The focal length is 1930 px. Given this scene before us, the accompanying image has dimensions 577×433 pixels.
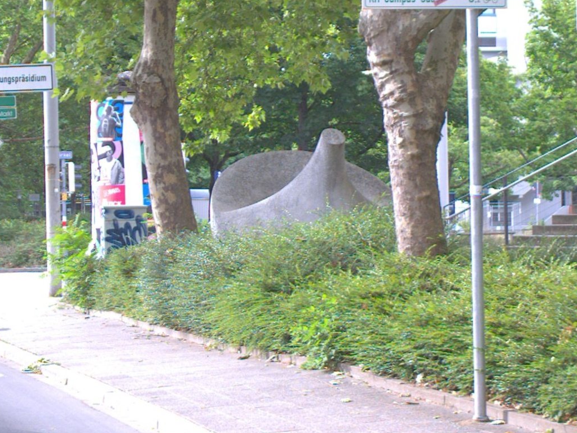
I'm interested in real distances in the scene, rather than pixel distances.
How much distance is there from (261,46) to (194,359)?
915 centimetres

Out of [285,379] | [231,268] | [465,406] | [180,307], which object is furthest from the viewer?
[180,307]

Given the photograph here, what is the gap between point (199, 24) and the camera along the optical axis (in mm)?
29447

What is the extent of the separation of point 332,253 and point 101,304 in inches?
403

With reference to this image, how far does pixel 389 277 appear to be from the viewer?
16644 mm

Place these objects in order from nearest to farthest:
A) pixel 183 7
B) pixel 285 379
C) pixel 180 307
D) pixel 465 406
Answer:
pixel 465 406
pixel 285 379
pixel 180 307
pixel 183 7

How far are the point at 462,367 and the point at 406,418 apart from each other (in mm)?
909

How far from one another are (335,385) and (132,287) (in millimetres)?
10646

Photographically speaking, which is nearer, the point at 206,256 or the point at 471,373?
the point at 471,373

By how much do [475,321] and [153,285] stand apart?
9.88 metres

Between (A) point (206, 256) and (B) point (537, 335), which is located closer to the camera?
(B) point (537, 335)

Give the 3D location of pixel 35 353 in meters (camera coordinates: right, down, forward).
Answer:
(-2.87, 1.54, 21.87)

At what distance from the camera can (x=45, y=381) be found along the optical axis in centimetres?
1878

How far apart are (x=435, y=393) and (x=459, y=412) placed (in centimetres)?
74

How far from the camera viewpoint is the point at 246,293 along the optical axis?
63.5ft

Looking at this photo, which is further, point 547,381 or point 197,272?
point 197,272

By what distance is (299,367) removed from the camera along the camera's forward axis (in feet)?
58.1

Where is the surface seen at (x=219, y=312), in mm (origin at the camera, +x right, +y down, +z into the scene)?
(-745, 1025, 20795)

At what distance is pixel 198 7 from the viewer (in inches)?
1250

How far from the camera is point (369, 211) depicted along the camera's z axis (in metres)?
21.0

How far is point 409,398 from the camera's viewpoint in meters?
15.0

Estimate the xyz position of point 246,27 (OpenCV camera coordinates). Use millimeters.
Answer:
(-613, -2697, 27842)

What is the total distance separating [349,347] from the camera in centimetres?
1662
